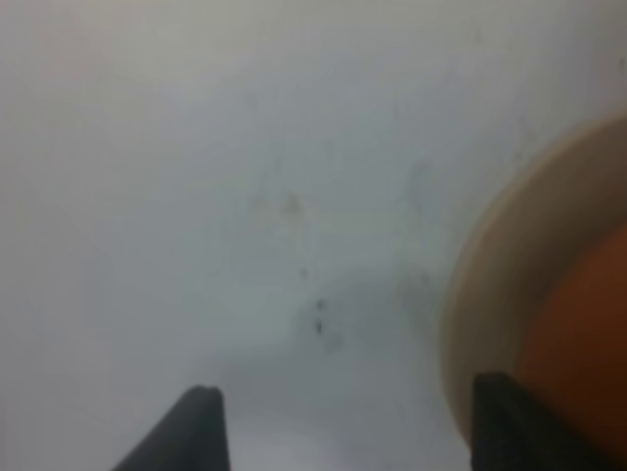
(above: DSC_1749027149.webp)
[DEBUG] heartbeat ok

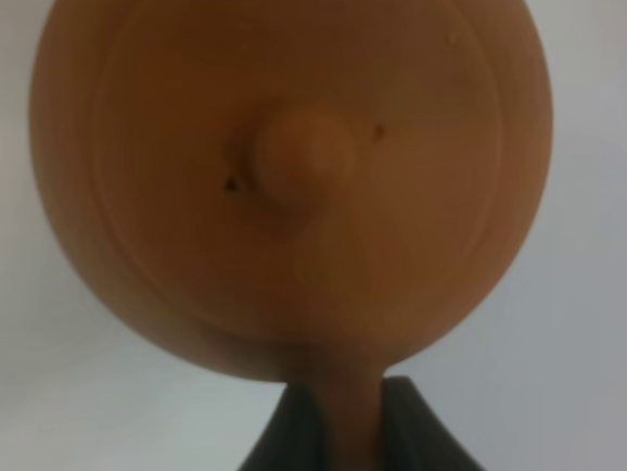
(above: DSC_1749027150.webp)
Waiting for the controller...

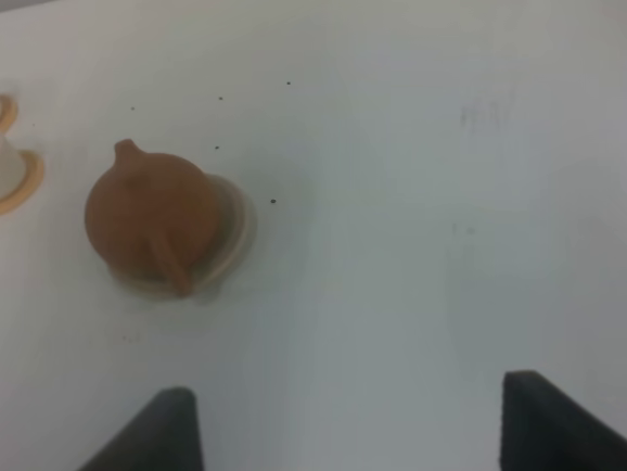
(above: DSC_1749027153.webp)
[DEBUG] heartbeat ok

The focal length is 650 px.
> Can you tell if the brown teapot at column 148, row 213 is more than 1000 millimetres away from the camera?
No
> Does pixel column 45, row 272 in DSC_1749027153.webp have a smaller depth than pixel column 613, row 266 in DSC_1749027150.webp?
No
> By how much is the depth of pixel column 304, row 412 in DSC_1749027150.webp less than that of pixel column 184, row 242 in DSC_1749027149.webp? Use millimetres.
46 millimetres
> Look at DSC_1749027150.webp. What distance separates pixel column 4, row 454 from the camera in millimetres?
176 millimetres
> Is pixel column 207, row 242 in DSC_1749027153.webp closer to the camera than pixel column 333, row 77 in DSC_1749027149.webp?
No
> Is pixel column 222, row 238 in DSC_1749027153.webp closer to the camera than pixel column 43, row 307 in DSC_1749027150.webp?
No
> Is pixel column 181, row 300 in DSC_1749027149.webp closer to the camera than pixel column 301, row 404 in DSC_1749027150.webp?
No
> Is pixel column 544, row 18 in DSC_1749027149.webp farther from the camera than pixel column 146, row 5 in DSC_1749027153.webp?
No
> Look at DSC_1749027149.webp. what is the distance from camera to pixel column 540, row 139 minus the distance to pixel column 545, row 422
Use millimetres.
40 millimetres
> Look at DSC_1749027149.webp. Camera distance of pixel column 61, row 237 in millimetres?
149 millimetres
